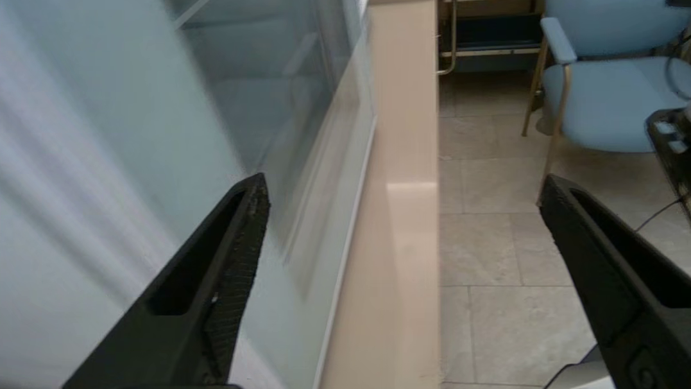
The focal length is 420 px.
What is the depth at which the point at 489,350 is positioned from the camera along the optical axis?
1236 millimetres

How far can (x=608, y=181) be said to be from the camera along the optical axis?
1679mm

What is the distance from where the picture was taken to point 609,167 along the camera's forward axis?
1.73m

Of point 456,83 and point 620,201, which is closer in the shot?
point 620,201

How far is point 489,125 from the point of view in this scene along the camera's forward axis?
2.02 m

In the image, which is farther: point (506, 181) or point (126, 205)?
point (506, 181)

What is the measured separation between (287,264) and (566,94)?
129.1 cm

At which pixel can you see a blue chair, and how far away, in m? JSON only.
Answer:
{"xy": [607, 84], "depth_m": 1.363}

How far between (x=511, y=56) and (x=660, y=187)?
0.86 meters

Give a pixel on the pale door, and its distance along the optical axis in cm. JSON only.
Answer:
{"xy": [87, 160], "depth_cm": 13.0}

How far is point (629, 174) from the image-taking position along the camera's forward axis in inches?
66.86

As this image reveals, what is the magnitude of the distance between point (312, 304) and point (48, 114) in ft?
0.75

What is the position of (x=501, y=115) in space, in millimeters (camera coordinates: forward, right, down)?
(2068, 791, -401)

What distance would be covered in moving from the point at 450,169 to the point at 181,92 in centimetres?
172.1

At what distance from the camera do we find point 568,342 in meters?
1.24

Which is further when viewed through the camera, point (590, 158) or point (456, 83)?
point (456, 83)

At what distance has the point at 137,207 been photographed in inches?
5.68

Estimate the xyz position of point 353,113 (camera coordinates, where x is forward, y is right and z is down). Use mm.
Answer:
(456, 10, -88)

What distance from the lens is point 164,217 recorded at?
0.15 meters
